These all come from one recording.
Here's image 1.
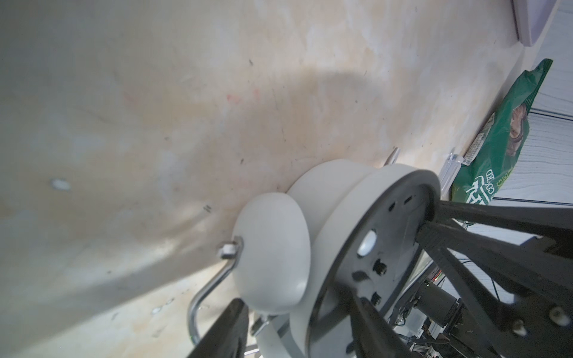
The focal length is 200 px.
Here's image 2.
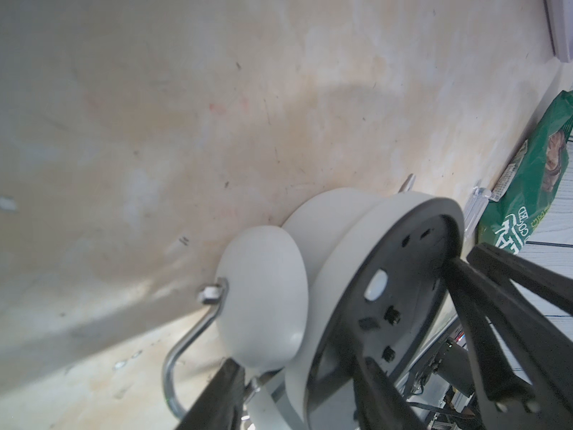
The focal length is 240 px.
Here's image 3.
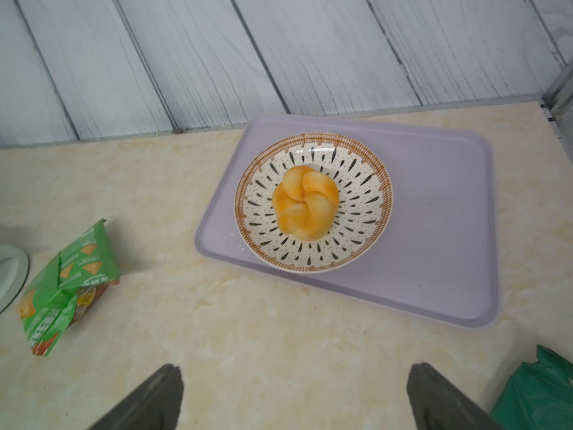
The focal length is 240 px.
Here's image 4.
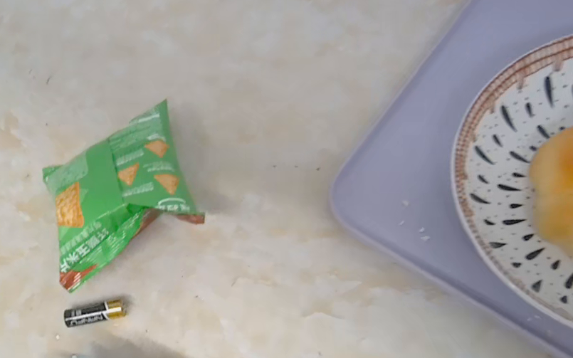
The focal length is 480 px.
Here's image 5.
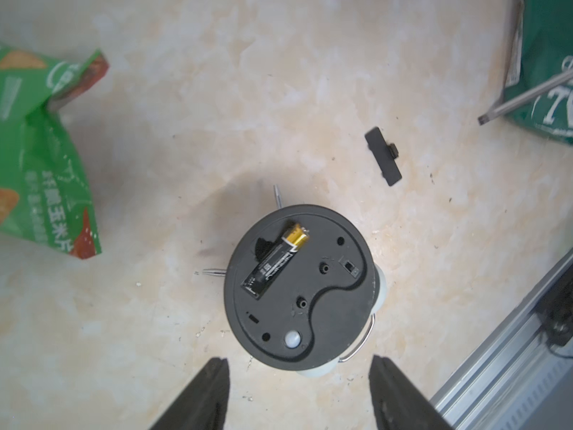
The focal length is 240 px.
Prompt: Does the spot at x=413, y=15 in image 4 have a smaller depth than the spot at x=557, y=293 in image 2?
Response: no

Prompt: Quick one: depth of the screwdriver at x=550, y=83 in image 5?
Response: 24.8 cm

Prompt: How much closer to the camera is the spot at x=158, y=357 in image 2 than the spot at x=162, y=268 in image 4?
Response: 26.2 cm

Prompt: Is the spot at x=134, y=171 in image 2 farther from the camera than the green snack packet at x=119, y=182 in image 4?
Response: no

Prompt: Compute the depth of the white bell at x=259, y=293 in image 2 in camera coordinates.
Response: 7.8 cm

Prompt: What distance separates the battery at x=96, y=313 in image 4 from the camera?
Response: 33.6 cm

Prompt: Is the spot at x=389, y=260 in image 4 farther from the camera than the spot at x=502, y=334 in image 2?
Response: yes

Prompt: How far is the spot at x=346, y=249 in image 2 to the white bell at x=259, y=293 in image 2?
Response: 3.3 cm

